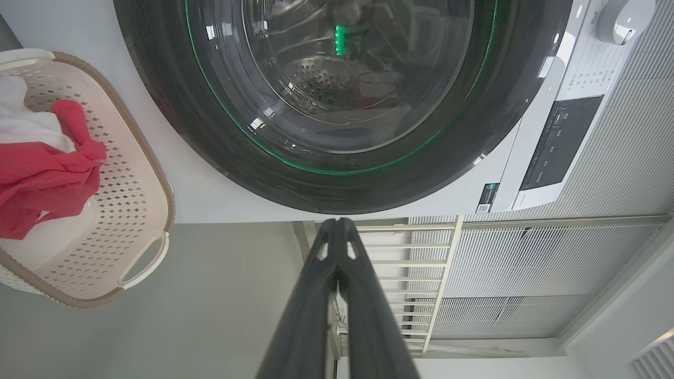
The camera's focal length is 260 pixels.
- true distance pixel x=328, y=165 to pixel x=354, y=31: 0.199m
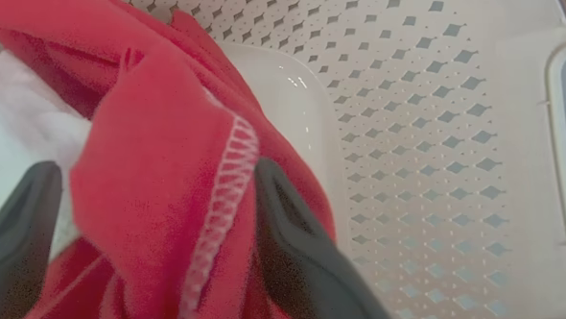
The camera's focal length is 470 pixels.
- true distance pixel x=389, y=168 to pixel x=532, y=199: 0.076m
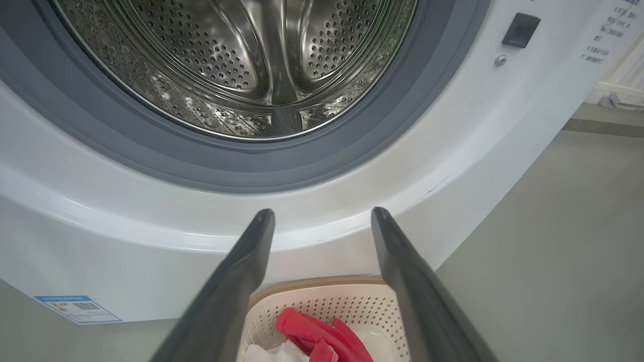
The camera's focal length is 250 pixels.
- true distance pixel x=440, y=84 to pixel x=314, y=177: 0.146m
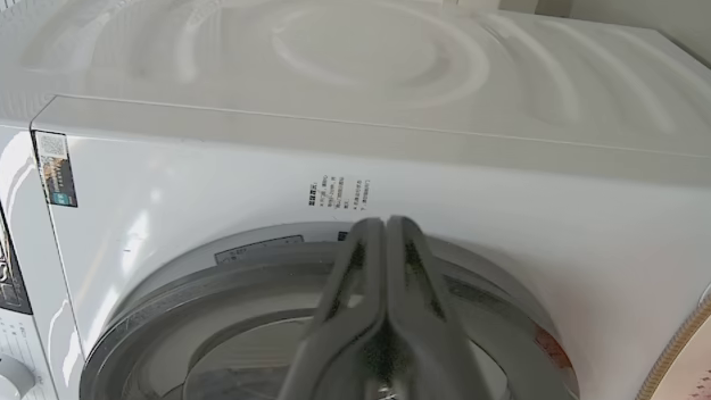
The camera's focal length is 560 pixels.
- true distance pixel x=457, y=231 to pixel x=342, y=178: 0.107m
